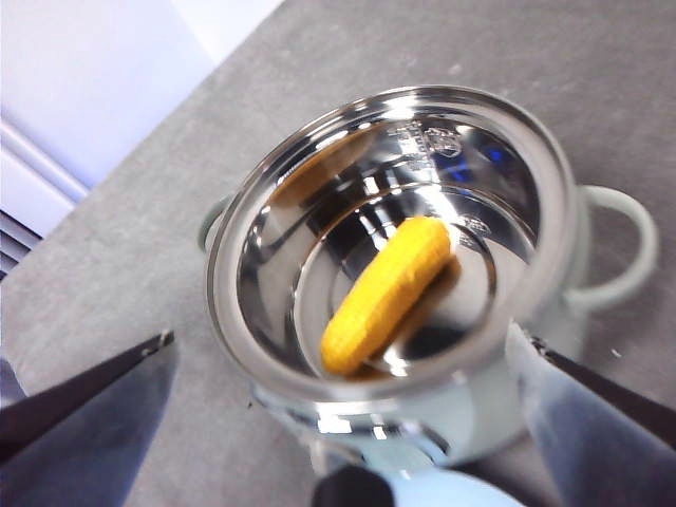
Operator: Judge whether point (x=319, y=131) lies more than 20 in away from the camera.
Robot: no
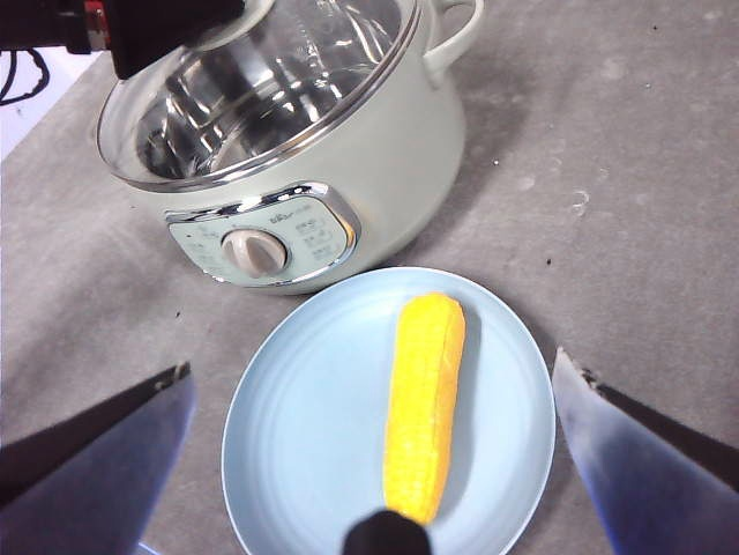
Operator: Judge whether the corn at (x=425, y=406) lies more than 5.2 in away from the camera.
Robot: yes
